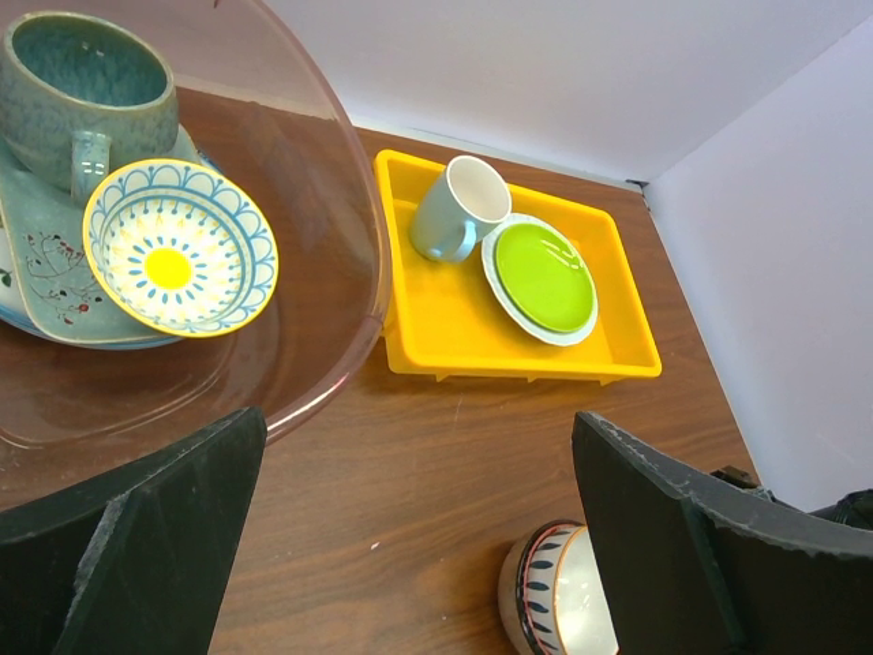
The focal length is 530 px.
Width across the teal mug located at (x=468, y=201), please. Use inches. 3.0
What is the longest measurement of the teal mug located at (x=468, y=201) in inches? 4.7
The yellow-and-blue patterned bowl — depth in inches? 15.1
